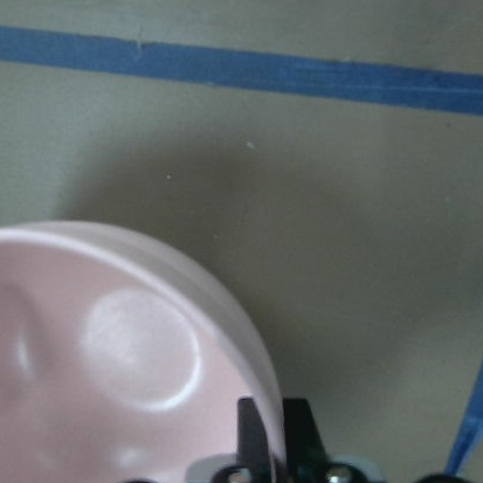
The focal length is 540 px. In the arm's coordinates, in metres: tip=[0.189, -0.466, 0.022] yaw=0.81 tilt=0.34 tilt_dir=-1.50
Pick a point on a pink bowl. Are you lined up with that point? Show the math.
Pink bowl: at (49, 364)
Going straight down, the gripper lands at: (286, 379)
Offset right in the image ~ -0.080 m
Offset up in the image ~ 0.006 m
Image right, in the arm's axes = (cos(yaw), sin(yaw)) = (cos(0.81), sin(0.81)) = (0.689, 0.724)
Image up, in the arm's axes = (-sin(yaw), cos(yaw)) = (-0.724, 0.689)
Move = offset right * image right + offset up * image up = -0.080 * (0.689, 0.724) + 0.006 * (-0.724, 0.689) = (-0.059, -0.054) m
Target = tip + move = (0.189, -0.466) + (-0.059, -0.054) = (0.130, -0.520) m
Distance to move = sqrt((-0.059)**2 + (-0.054)**2) = 0.080 m
Lined up (within 0.02 m)? 0.080 >= 0.02, so no
